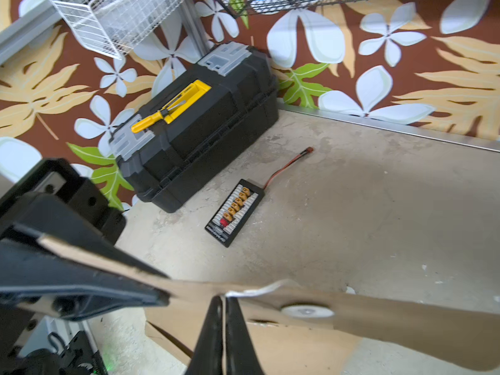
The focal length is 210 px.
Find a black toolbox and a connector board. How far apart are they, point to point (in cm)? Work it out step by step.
Black toolbox: at (198, 129), depth ≈ 45.3 cm
Connector board: at (234, 210), depth ≈ 46.6 cm
Difference in the image plane ≈ 18.1 cm
Depth difference = 46.6 − 45.3 = 1.3 cm
Straight-line distance = √(difference in the image plane² + depth difference²) = √(18.1² + 1.3²) = 18.1 cm
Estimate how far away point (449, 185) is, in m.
0.35
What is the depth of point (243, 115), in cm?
48.9
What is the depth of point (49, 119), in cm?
46.8
